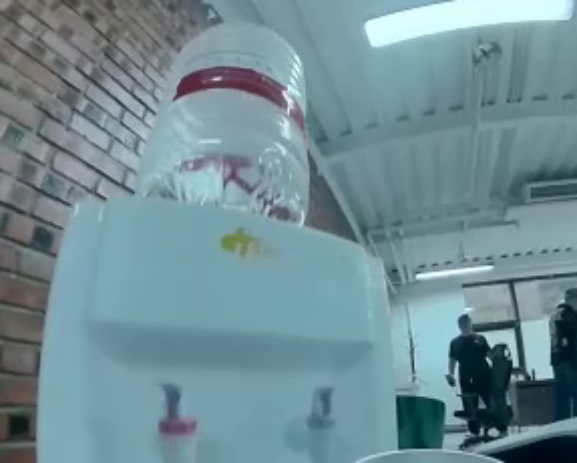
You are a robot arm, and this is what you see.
(1) Depth estimate for point (509, 97), please.
Solution: approx. 228 centimeters
(2) Which of point (236, 220) and point (469, 162) is at the front, depth-wise?
Solution: point (236, 220)
(3) Could you figure out which of point (455, 250) and point (196, 373) is farther away?
Solution: point (455, 250)
(4) Point (204, 85) vs point (268, 319): is the first one farther from the camera? Reply YES or NO.
Solution: YES
(5) How far is point (455, 250) away from point (268, 319)?
Solution: approx. 461 centimeters
